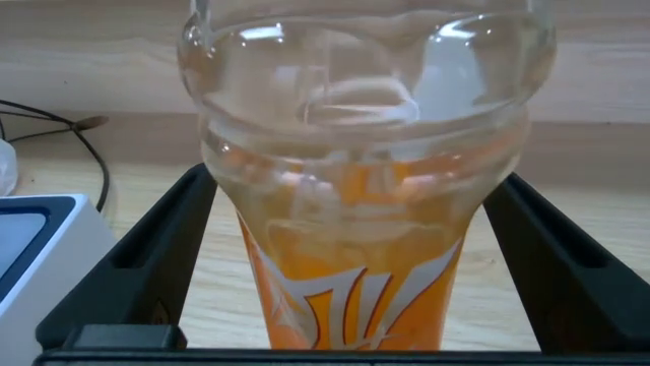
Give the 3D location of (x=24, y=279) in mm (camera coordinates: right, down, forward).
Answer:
(-140, 45, 155)

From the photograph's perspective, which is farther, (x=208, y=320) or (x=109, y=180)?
(x=109, y=180)

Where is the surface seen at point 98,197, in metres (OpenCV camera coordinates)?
(-0.222, 0.015, 0.325)

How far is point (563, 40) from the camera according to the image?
12.97 inches

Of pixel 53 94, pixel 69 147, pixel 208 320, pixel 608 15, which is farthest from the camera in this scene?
pixel 53 94

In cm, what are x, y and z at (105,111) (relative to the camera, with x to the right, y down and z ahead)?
(-32.7, -10.7, 49.3)

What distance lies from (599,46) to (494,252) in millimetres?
256

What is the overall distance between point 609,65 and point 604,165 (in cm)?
10.9

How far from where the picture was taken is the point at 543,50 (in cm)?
33.3

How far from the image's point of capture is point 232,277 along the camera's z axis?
0.777 ft

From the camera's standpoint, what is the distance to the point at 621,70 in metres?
0.335

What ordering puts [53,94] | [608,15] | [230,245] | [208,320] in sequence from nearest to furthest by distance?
[208,320] → [230,245] → [608,15] → [53,94]

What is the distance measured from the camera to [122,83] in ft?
1.524

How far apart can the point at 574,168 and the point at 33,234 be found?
1.362ft

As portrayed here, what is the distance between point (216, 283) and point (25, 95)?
50.5 cm

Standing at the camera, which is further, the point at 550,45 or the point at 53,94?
the point at 53,94

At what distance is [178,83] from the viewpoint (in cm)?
44.8

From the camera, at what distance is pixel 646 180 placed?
28.9 cm

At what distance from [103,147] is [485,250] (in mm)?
433

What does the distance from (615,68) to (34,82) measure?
0.741 metres

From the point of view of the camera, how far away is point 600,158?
318 mm

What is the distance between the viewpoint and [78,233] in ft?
0.611

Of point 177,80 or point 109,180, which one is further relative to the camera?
point 177,80
